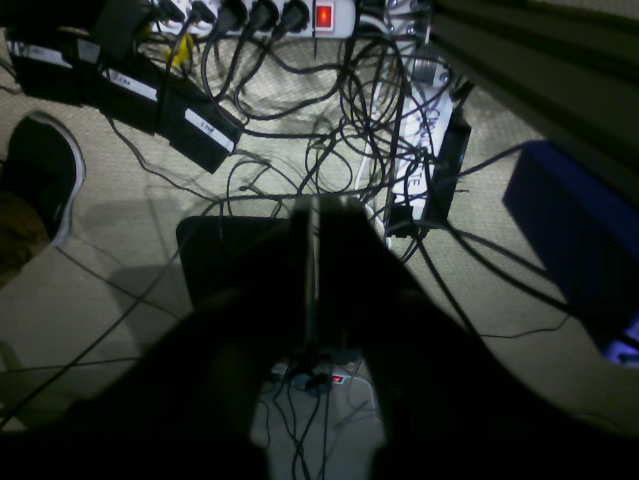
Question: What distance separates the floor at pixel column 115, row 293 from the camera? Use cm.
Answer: 94.1

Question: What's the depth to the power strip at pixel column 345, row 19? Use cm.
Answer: 48.0

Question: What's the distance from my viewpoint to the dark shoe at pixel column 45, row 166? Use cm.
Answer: 75.1

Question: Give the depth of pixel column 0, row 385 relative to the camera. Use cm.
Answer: 123.6

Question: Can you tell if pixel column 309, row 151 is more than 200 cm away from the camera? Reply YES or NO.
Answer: NO

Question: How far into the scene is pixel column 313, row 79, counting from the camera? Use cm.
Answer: 61.2

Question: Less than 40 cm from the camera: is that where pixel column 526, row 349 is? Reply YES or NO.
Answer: NO

